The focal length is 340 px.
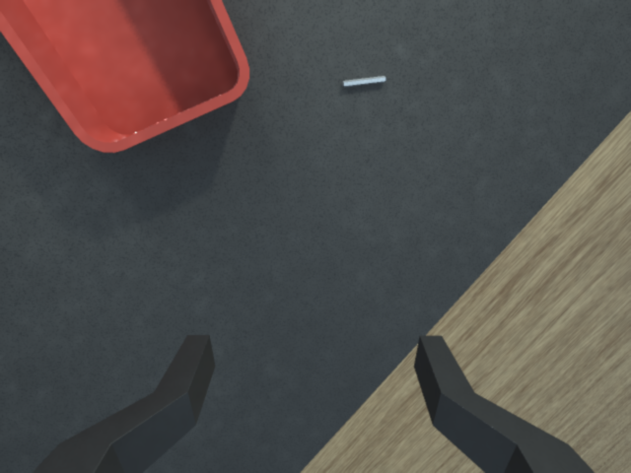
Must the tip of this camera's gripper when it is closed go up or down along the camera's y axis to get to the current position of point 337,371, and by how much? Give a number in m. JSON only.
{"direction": "down", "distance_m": 0.138}

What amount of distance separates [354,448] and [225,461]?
1.61 meters

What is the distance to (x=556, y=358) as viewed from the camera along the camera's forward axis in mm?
1922

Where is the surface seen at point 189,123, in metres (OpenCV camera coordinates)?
(-0.108, -0.097, 0.292)

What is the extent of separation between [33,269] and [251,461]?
14.78 inches

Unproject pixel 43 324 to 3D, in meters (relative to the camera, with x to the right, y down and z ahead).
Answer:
(-0.265, 0.086, 0.331)

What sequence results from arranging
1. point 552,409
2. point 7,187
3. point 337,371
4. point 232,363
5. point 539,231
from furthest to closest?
point 552,409 > point 539,231 > point 337,371 > point 232,363 > point 7,187

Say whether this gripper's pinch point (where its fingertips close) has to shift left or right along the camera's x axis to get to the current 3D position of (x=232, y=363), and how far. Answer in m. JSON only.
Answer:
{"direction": "left", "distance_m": 0.099}

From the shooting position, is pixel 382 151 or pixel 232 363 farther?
pixel 232 363

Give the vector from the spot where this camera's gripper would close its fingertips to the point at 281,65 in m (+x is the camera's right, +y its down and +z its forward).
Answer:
(-0.029, -0.187, 0.172)

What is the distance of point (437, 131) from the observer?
1.145ft

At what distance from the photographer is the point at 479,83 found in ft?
1.11

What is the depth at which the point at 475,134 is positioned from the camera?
1.183 ft

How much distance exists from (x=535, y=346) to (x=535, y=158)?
6.079ft

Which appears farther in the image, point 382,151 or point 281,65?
point 382,151

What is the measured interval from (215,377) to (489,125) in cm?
42.2

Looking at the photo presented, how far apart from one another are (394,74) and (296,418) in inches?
17.35

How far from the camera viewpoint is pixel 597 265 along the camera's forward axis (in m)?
1.69

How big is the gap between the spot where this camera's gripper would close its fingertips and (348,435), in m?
1.92

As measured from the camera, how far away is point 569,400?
2135 mm

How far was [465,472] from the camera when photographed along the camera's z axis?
2182 millimetres

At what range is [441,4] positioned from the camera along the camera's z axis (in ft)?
0.99

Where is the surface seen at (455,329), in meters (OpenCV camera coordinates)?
(0.672, 0.449, 1.632)

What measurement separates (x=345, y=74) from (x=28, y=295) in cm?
35.8

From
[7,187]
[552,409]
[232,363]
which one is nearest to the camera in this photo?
[7,187]

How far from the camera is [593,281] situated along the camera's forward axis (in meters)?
1.73

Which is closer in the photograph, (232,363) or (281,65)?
(281,65)
